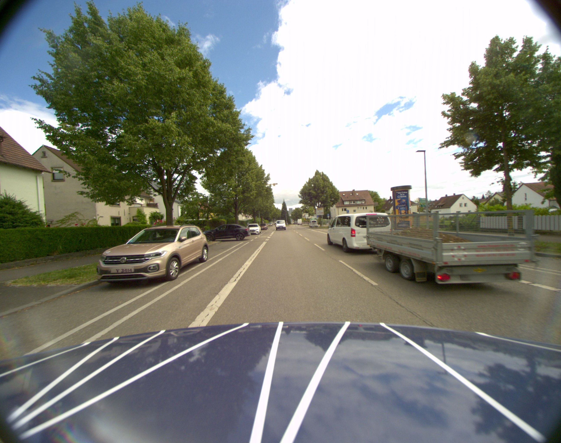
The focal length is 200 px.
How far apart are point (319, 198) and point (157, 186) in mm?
33268

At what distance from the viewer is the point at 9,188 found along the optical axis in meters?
15.0

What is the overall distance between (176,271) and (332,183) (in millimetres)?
40835

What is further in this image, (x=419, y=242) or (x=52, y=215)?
(x=52, y=215)

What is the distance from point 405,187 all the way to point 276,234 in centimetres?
1549

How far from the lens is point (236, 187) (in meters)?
26.9

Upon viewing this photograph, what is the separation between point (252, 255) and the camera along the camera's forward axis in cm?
1010

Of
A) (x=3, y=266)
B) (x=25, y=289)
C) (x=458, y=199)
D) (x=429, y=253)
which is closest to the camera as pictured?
(x=429, y=253)

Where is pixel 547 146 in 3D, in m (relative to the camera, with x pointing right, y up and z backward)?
(10.59, 3.08, -7.84)

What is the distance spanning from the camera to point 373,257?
7193 mm

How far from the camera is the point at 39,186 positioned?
16.9m

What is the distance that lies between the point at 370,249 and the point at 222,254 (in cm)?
755

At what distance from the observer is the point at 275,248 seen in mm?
12514

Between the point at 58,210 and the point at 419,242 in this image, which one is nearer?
the point at 419,242

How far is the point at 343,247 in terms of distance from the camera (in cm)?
953

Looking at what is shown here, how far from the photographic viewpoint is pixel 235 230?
17.7m

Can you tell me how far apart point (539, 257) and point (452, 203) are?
3627 inches

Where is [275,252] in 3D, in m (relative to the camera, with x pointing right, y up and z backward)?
(-0.32, -1.59, -10.94)

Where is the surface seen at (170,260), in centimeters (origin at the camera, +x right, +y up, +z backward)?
(-305, -100, -542)

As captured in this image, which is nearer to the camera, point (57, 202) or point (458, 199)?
point (57, 202)

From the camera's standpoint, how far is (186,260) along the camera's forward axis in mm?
6185

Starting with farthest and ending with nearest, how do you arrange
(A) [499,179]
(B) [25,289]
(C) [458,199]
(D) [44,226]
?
(C) [458,199]
(D) [44,226]
(A) [499,179]
(B) [25,289]

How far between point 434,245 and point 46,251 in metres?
14.0
